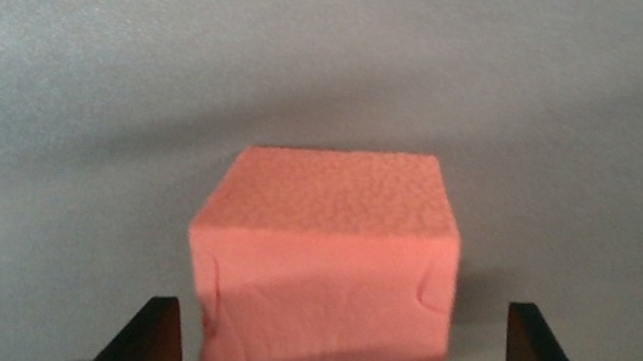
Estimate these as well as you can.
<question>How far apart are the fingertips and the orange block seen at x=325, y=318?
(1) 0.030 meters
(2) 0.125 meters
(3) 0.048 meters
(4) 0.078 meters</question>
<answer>(3) 0.048 meters</answer>
